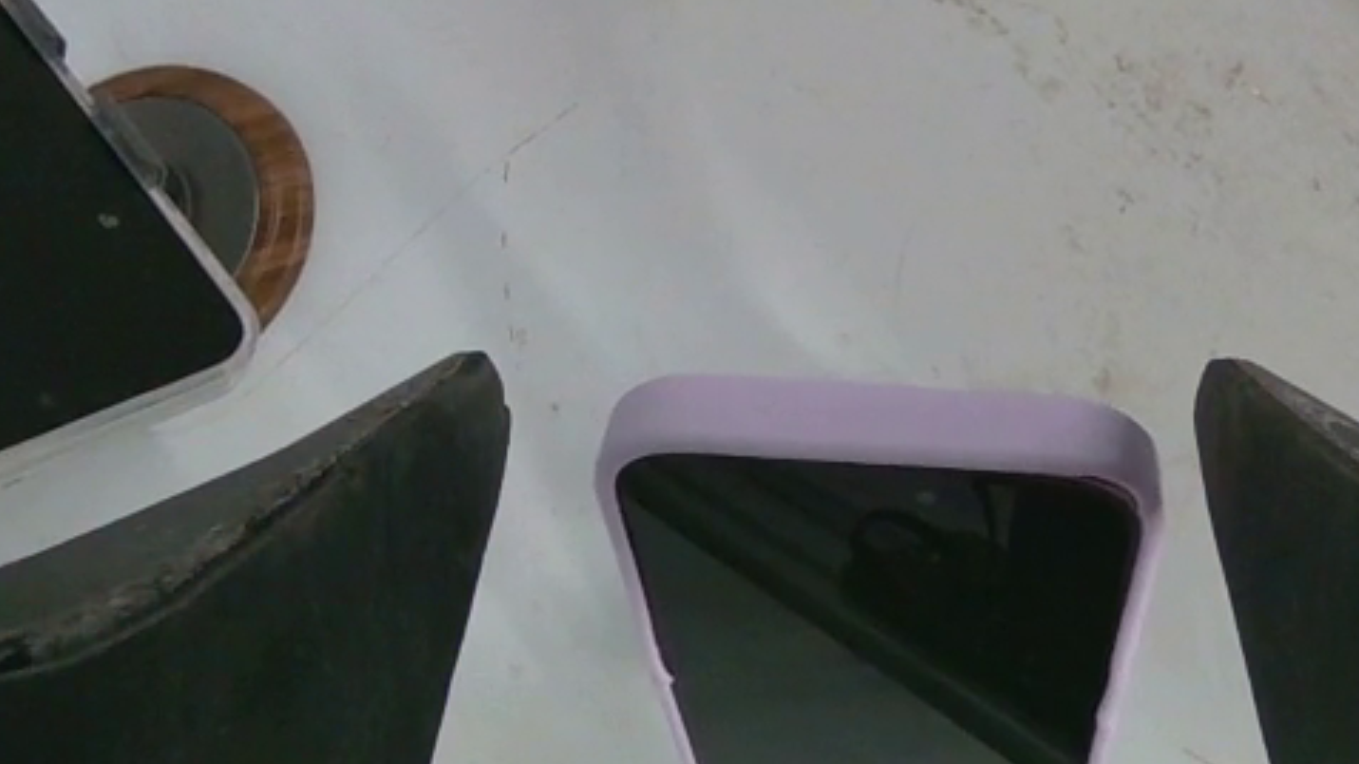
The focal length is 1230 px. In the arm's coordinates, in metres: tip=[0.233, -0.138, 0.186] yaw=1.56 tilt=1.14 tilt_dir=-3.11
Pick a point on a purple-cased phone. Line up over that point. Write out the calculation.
Purple-cased phone: at (745, 417)
Where the gripper would land: (839, 390)
Offset right in the image ≈ -0.012 m
Offset up in the image ≈ -0.004 m
Image right, in the arm's axes = (cos(yaw), sin(yaw)) = (cos(1.56), sin(1.56)) = (0.011, 1.000)
Image up, in the arm's axes = (-sin(yaw), cos(yaw)) = (-1.000, 0.011)
Move = offset right * image right + offset up * image up = -0.012 * (0.011, 1.000) + (-0.004) * (-1.000, 0.011) = (0.004, -0.012) m
Target = tip + move = (0.233, -0.138) + (0.004, -0.012) = (0.237, -0.150) m
Distance to move = sqrt(0.004^2 + (-0.012)^2) = 0.013 m
Lined up already (within 0.02 m)? 0.013 < 0.02, so yes
